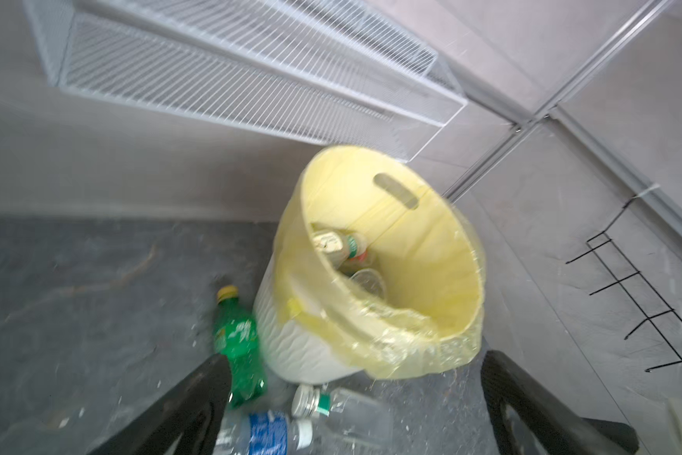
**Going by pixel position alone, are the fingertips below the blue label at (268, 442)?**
No

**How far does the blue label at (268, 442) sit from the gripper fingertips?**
Around 33.2 centimeters

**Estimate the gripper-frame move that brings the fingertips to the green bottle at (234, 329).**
17.7 centimeters to the left; 21.7 centimeters down; 21.7 centimeters forward

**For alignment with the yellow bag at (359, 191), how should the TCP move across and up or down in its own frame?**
0.8 centimeters to the right; 6.9 centimeters down

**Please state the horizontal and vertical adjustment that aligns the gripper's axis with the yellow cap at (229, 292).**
20.4 centimeters to the left; 20.0 centimeters down

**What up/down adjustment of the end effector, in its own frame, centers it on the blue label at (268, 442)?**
29.2 centimeters down

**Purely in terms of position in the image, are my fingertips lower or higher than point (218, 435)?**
Higher

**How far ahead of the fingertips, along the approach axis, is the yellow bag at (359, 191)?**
Around 35.5 centimeters

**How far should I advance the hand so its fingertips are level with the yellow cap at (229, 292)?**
Around 27.3 centimeters

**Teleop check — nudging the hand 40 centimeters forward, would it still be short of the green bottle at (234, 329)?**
No

